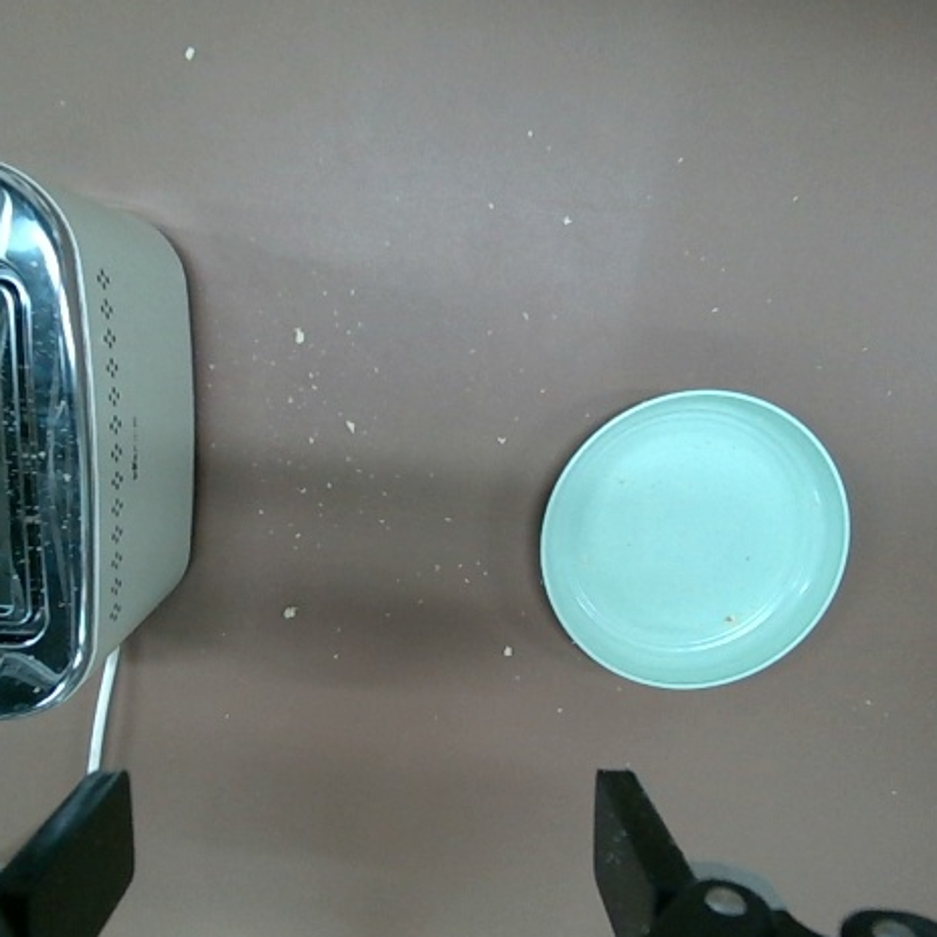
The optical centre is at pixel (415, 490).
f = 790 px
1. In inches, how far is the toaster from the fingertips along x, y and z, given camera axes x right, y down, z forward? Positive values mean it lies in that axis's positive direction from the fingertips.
(-5.8, -5.4, 6.0)
